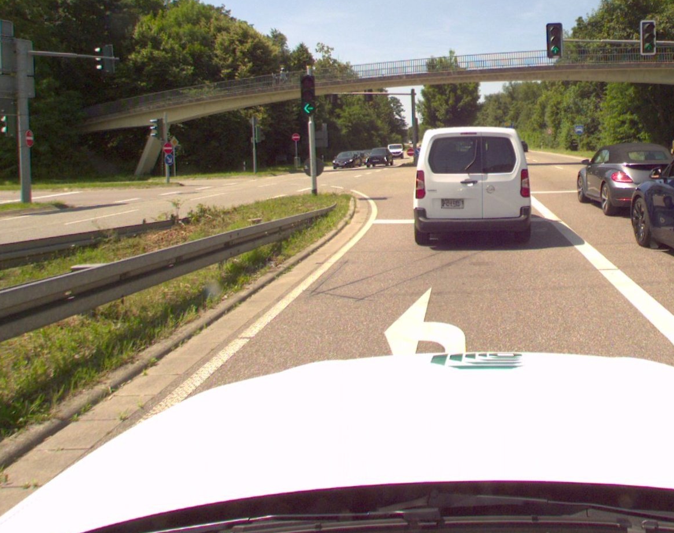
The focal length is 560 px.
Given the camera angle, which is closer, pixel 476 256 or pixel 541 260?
pixel 541 260

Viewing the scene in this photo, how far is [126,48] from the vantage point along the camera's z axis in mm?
53960

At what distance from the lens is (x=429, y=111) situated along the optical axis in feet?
153

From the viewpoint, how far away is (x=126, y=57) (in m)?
52.7

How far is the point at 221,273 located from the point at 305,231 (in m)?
2.87

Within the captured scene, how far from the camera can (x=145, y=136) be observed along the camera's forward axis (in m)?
55.5

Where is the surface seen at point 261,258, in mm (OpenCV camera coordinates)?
(-880, -129, 7727)

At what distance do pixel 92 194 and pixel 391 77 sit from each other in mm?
18582

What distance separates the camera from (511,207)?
7.75 m

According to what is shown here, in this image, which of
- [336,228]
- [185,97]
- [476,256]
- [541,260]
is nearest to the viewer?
[541,260]

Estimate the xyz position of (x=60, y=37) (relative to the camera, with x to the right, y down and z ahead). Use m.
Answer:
(-23.30, -19.71, 52.18)

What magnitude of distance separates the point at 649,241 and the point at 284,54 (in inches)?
2897

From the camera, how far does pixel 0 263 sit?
795 cm

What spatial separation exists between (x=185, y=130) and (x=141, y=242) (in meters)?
45.9

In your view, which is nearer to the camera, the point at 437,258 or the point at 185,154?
the point at 437,258

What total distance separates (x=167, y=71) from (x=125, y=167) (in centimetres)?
985

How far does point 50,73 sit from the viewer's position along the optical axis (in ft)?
179

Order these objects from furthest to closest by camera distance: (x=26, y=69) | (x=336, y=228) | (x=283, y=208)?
(x=26, y=69), (x=283, y=208), (x=336, y=228)

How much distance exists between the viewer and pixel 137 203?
21791 millimetres

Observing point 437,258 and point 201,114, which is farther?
point 201,114

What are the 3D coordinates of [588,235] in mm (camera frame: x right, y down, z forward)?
(4042, -390, 8558)

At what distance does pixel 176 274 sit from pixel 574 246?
205 inches

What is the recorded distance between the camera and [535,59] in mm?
34421
